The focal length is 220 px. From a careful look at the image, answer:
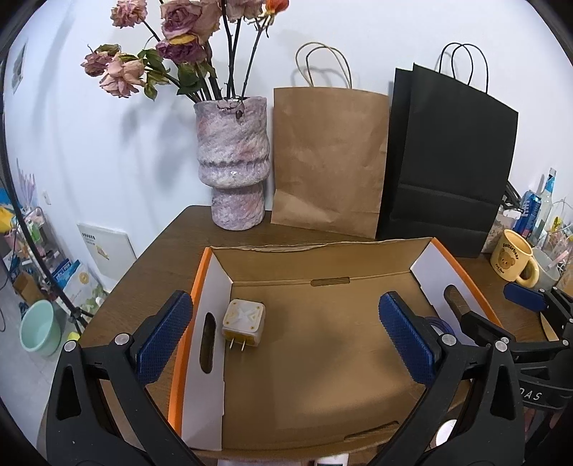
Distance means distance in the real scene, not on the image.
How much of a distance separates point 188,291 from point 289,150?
11.22 inches

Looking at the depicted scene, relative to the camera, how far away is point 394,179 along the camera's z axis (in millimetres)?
325

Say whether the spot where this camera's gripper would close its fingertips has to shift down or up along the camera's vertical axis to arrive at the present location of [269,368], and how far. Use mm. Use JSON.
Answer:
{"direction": "down", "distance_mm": 112}

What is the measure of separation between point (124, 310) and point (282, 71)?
47.7 centimetres

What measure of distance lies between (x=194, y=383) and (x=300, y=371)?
0.109 metres

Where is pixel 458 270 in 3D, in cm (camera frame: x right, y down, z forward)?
(23.2, 5.7, 22.4)

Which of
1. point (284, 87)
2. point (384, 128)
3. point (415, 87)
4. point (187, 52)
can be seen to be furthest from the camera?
point (284, 87)

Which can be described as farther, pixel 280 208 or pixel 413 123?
pixel 280 208

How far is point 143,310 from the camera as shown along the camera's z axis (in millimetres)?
242

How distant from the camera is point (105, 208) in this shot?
593 millimetres

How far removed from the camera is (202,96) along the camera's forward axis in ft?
0.962

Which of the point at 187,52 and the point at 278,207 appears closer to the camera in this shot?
the point at 187,52

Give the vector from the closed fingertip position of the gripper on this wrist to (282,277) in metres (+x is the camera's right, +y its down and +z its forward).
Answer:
(-0.004, 0.034, 0.165)

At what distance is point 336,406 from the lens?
15.8 cm

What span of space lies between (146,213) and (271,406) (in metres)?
0.615

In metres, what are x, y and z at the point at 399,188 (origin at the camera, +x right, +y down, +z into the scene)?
(0.181, -0.062, 0.315)

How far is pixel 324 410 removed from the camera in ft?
0.506

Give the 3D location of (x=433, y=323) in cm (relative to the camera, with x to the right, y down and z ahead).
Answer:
(19.7, 12.8, 22.4)

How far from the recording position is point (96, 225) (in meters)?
0.652

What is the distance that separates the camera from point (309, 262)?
28.4cm

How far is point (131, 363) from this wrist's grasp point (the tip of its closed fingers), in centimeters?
9.6

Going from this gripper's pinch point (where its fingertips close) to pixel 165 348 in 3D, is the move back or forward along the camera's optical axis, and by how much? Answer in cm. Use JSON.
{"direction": "back", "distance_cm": 6.0}

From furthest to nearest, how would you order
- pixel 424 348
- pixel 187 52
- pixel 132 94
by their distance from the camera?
pixel 132 94
pixel 187 52
pixel 424 348

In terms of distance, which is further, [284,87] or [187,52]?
[284,87]

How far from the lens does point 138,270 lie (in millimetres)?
305

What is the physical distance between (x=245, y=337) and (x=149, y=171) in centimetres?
50.2

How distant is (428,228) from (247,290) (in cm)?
32.2
